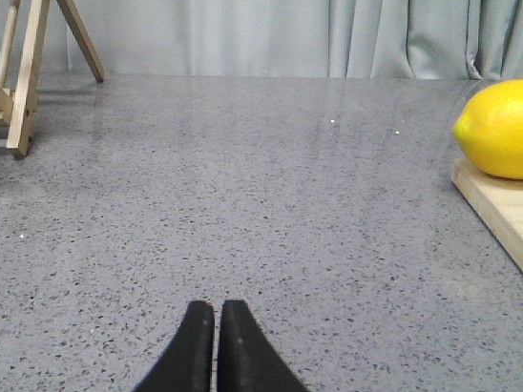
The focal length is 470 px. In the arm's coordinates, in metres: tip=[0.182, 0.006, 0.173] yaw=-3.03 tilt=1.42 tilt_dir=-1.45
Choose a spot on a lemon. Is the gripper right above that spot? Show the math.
Lemon: pixel (488, 131)
Spot straight below the gripper: below the picture
Gap right in the picture ≈ 0.169 m
Gap up in the picture ≈ 0.191 m
Picture right, in the arm's axes = (cos(yaw), sin(yaw)) = (cos(-3.03), sin(-3.03)) = (-0.994, -0.111)
Picture up, in the arm's axes = (-sin(yaw), cos(yaw)) = (0.111, -0.994)
Move = gap right · picture right + gap up · picture up = 0.169 · (-0.994, -0.111) + 0.191 · (0.111, -0.994) = (-0.147, -0.209) m
Goal = tip + move = (0.182, 0.006) + (-0.147, -0.209) = (0.035, -0.203) m
Distance to move = √((-0.147)² + (-0.209)²) = 0.256 m
Lined up (within 0.02 m)? 0.256 ≥ 0.02, so no
